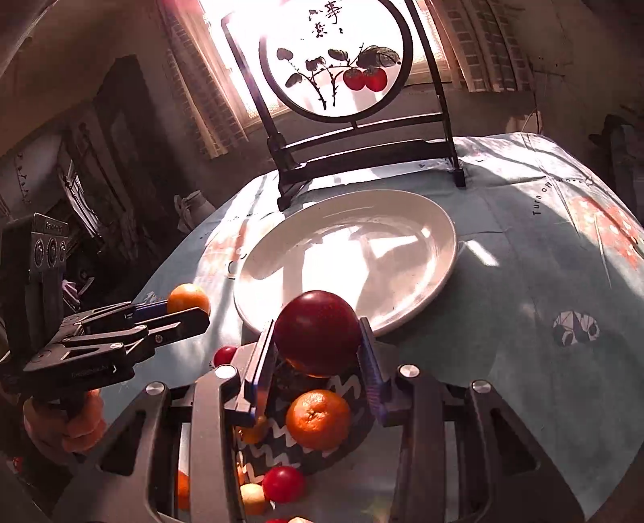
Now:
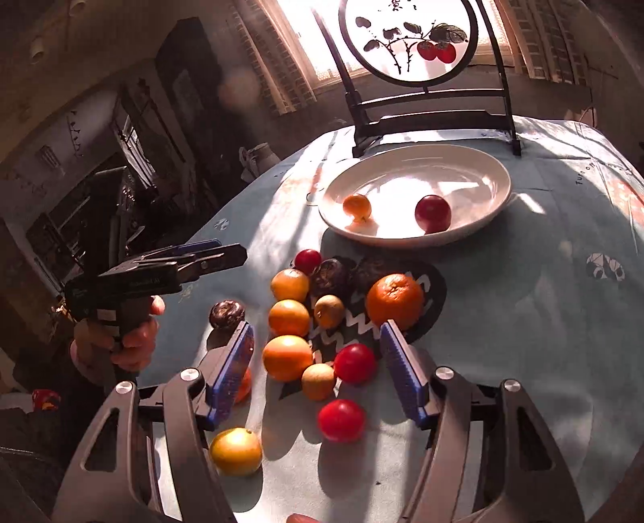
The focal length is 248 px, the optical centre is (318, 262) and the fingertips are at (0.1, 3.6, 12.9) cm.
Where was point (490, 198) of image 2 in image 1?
[432, 257]
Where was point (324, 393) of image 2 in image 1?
[261, 510]
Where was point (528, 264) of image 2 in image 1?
[484, 342]
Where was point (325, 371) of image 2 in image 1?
[255, 493]
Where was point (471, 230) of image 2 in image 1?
[409, 314]
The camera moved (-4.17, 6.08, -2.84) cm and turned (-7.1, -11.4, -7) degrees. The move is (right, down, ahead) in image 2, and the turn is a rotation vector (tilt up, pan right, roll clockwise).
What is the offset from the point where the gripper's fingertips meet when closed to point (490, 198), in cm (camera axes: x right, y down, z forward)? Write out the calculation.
Same point in image 1: (432, 257)
Lens distortion: too large to triangulate
Depth by eye ≈ 23.6 cm
Right of the camera ≈ 20.5 cm
Down from the camera ≈ -7.6 cm
From the fingertips = (right, down, depth) - fingertips = (20.5, -7.6, 23.6) - (0.1, 3.6, 12.9) = (20.4, -11.2, 10.7) cm
Between the fingers? no
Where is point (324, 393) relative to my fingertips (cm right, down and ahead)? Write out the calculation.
Same point in image 1: (261, 510)
Lens distortion: too large to triangulate
Depth by eye ≈ 15.8 cm
Right of the camera ≈ 0.4 cm
Down from the camera ≈ 9.3 cm
From the fingertips = (right, down, depth) - fingertips = (0.4, 9.3, 15.8) - (0.1, 3.6, 12.9) = (0.3, 5.7, 2.9) cm
Between the fingers? no
